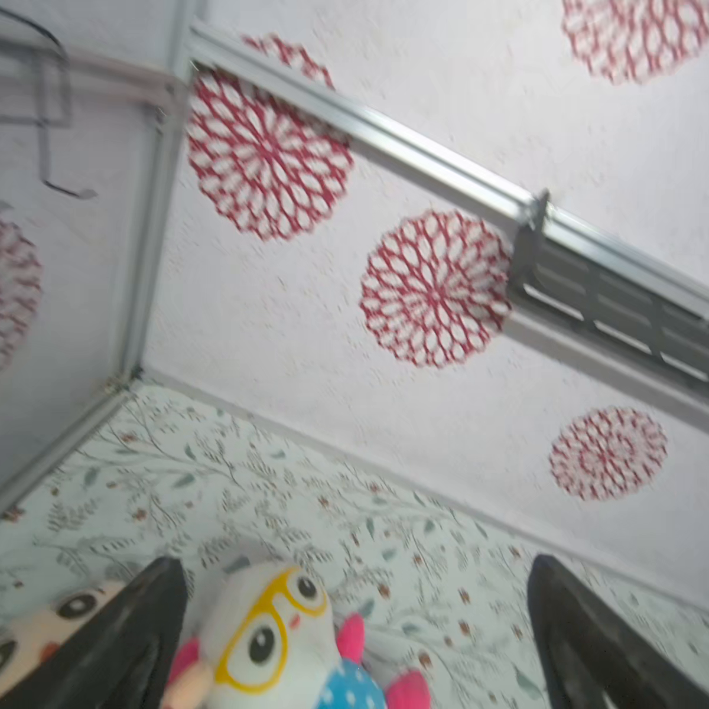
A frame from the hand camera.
**Question:** Is the blue-capped plush @ (7, 650) leftwards compared to the claw? Answer yes or no.
**Answer:** yes

**Question:** Along the approach vector, what's the offset from the TCP to the blue-capped plush @ (7, 650) (centimeters)? Reply in plain English.
**Answer:** Estimated 7.2 centimetres.

